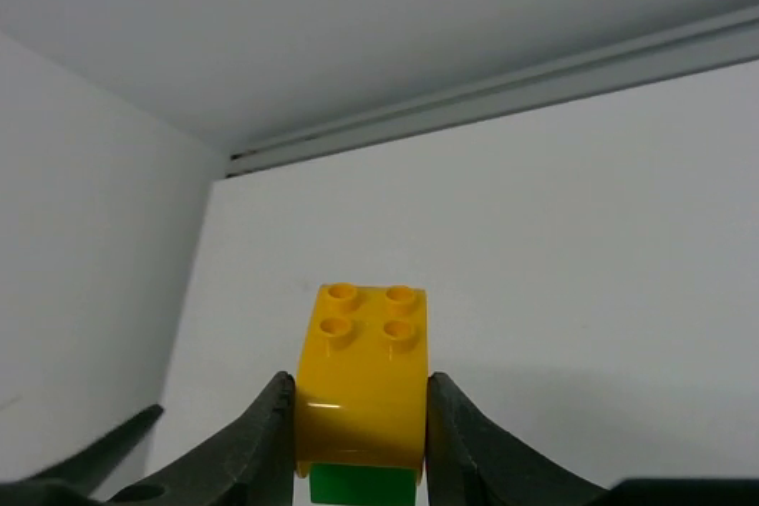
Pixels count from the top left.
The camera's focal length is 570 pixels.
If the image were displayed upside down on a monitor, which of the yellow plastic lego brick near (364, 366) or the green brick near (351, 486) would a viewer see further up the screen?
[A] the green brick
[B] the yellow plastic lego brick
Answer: A
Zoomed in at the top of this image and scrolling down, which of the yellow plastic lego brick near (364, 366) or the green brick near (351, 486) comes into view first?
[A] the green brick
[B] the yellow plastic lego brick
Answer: B
